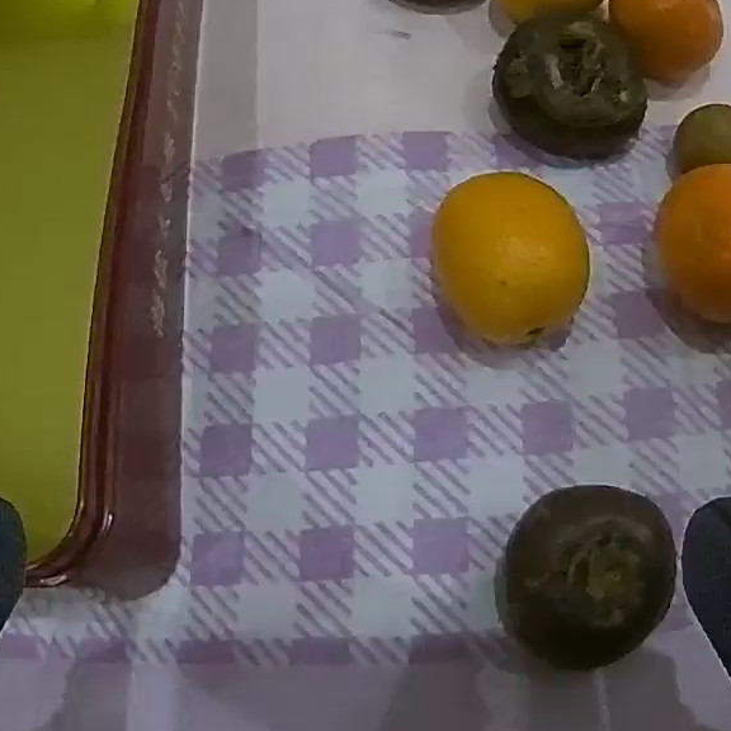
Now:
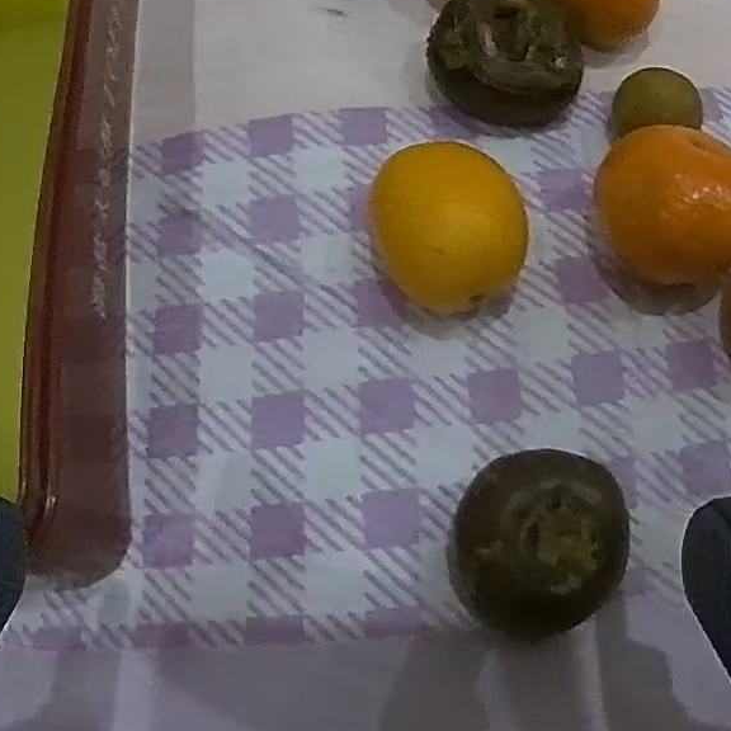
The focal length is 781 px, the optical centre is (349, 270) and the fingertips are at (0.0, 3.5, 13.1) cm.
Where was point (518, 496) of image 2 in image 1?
[569, 531]
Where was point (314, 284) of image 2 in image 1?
[372, 309]
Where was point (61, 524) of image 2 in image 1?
[113, 541]
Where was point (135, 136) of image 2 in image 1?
[196, 152]
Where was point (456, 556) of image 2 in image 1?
[504, 587]
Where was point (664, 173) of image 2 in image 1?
[725, 213]
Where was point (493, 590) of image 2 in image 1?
[537, 621]
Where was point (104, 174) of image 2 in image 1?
[166, 190]
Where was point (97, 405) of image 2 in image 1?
[152, 422]
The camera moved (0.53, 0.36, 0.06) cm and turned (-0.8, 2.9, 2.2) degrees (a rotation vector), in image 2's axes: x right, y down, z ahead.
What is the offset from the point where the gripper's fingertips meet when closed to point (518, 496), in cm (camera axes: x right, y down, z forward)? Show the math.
In image 1: (569, 531)
Lens distortion: too large to triangulate
Depth ≈ 15.8 cm
Right of the camera ≈ 3.6 cm
Down from the camera ≈ 4.8 cm
Offset = (right, down, depth) - fingertips = (3.6, 4.8, 15.8) - (0.0, 3.5, 13.1) = (3.6, 1.3, 2.7) cm
Between the fingers? no
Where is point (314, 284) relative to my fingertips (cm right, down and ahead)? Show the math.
In image 1: (372, 309)
Lens distortion: small
Corrected for the turn = (372, 309) rotated by (0.8, -2.9, -2.2) degrees = (334, 298)
Parallax in x = 334 - 314 = 20 px
Pixels from centre = 334 - 349 = -15 px
Depth = (focal length × move right - pixels from centre × move ahead) / parallax = (781 × 0.53 - (-15) × 0.06) / 20 = (413.93 - (-0.9)) / 20 = 414.83 / 20 = 20.7 cm
Right of the camera = (x - centre x) × depth / focal length = (314 - 349) × 20.7 / 781 = -0.9 cm
Down from the camera = (y - centre y) × depth / focal length = (284 - 270) × 20.7 / 781 = 0.4 cm
Offset = (right, down, depth) - fingertips = (-0.9, 0.4, 20.7) - (0.0, 3.5, 13.1) = (-0.9, -3.1, 7.6) cm
Between the fingers? no
